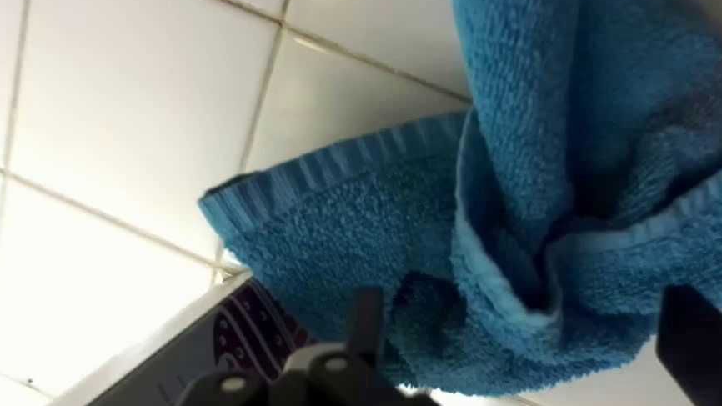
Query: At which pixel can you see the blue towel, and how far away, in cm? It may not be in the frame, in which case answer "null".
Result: (523, 84), 16.9 cm
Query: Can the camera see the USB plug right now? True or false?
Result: False.
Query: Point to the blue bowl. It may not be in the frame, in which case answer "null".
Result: null
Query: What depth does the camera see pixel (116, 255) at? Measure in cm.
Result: 30.3 cm.
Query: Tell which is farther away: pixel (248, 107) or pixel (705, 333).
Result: Pixel (248, 107).
